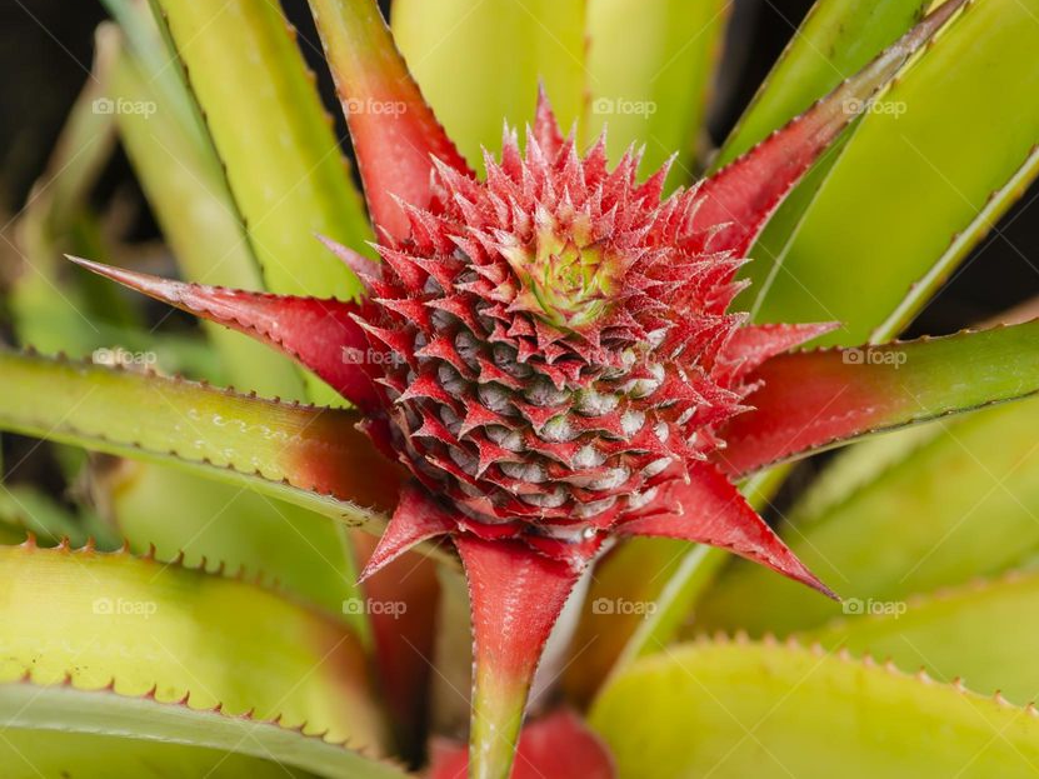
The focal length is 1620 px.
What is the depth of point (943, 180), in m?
0.33
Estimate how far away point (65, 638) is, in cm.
30.0
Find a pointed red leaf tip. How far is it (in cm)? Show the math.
Position in the image: (278, 328)
Opposite edges: (68, 255), (383, 370)
Size in pixels = √((383 - 68)² + (370 - 255)²) = 335 px
Real size ≈ 6.0 cm
Distance = focal length × real size / size in pixels = 1620 × 6.0 / 335 = 29.0 cm
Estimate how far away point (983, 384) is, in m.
0.28
